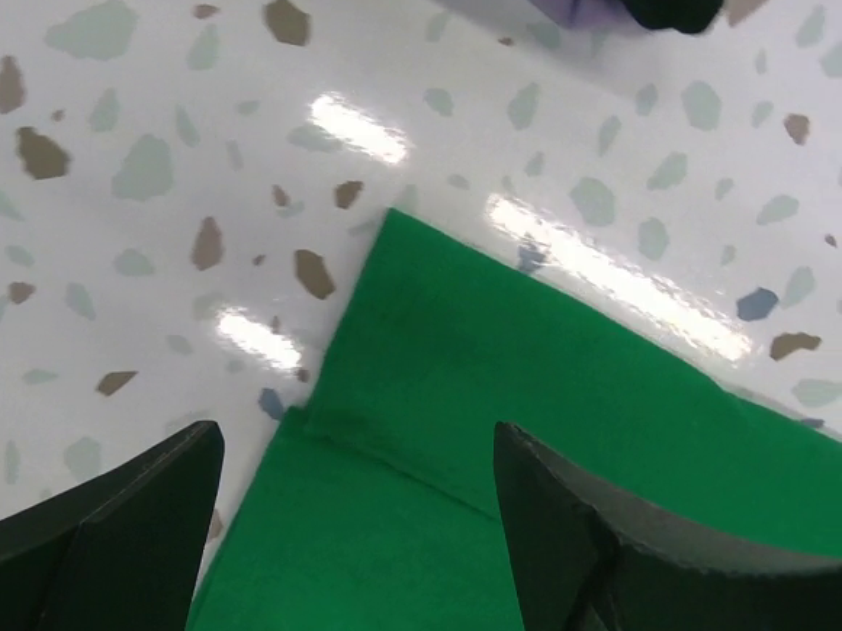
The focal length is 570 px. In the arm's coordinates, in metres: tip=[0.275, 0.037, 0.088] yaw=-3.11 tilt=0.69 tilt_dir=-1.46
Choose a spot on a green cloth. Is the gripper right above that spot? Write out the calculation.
Green cloth: at (359, 567)
Where the gripper would land: (374, 372)
Offset right in the picture ≈ -0.007 m
Offset up in the picture ≈ -0.083 m
Picture right, in the arm's axes = (cos(yaw), sin(yaw)) = (cos(-3.11), sin(-3.11)) = (-1.000, -0.032)
Picture up, in the arm's axes = (-sin(yaw), cos(yaw)) = (0.032, -1.000)
Move = offset right × picture right + offset up × picture up = -0.007 × (-1.000, -0.032) + (-0.083) × (0.032, -1.000) = (0.004, 0.083) m
Target = tip + move = (0.275, 0.037) + (0.004, 0.083) = (0.279, 0.120) m
Distance to move = √(0.004² + 0.083²) = 0.083 m
Lined up (within 0.02 m)? 0.083 ≥ 0.02, so no
